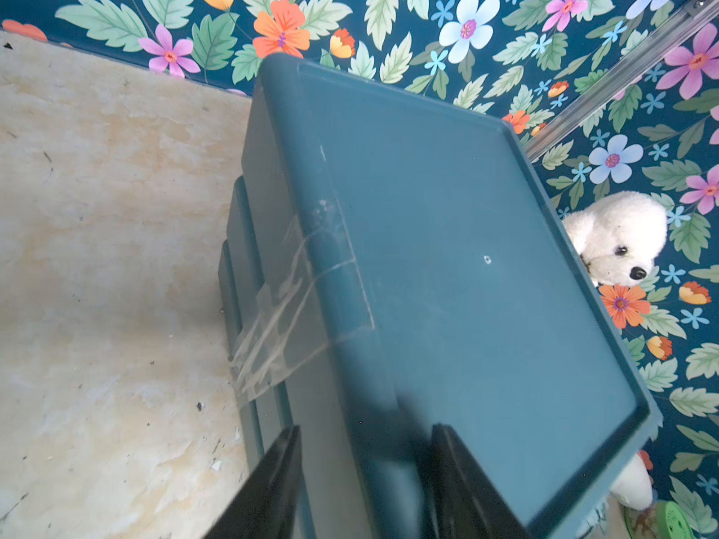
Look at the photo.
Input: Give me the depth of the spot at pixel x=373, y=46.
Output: 43 centimetres.
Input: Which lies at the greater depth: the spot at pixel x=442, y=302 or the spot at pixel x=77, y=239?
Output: The spot at pixel x=77, y=239.
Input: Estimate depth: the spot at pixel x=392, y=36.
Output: 43 centimetres.
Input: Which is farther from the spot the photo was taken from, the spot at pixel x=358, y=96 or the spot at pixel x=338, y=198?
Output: The spot at pixel x=358, y=96.
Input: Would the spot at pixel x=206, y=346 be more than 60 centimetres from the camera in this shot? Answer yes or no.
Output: No.
